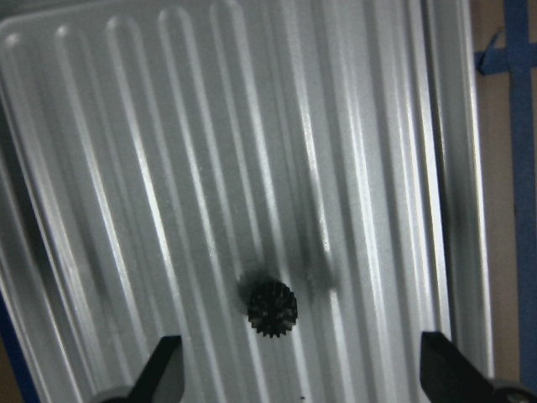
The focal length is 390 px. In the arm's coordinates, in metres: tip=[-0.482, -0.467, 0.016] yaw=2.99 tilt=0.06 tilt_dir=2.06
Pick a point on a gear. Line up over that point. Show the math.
Gear: at (273, 314)
Going straight down, the gripper lands at: (295, 324)
Offset right in the image: about -0.011 m
Offset up in the image: about 0.011 m
Image right, in the arm's axes = (cos(yaw), sin(yaw)) = (cos(2.99), sin(2.99)) = (-0.989, 0.151)
Image up, in the arm's axes = (-sin(yaw), cos(yaw)) = (-0.151, -0.989)
Move = offset right * image right + offset up * image up = -0.011 * (-0.989, 0.151) + 0.011 * (-0.151, -0.989) = (0.009, -0.013) m
New position = tip + move = (-0.482, -0.467) + (0.009, -0.013) = (-0.473, -0.480) m
Length of the move = sqrt(0.009^2 + (-0.013)^2) = 0.016 m
Lined up before the move (within 0.02 m)? 0.016 < 0.02, so yes
